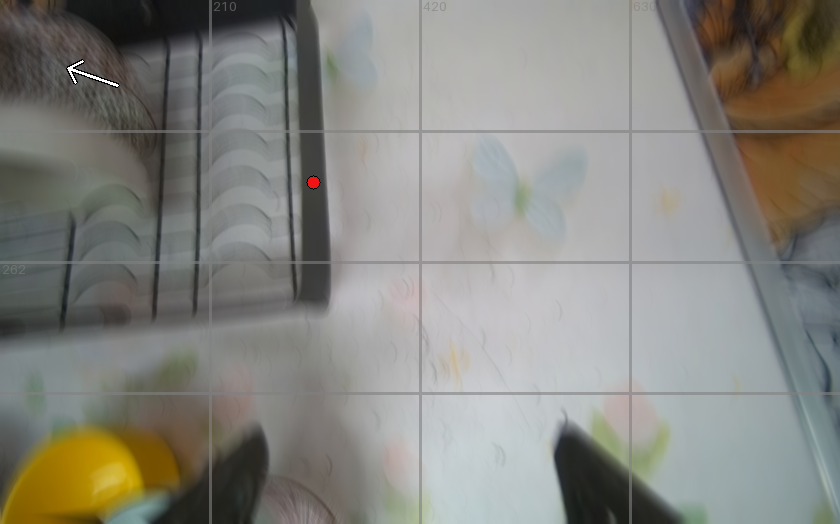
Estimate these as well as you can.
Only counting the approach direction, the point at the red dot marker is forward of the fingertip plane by 0.181 m.
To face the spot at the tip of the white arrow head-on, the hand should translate 0.254 m to the left and 0.121 m up.
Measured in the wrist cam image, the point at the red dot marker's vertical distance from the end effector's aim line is 0.046 m up.
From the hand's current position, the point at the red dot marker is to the left.
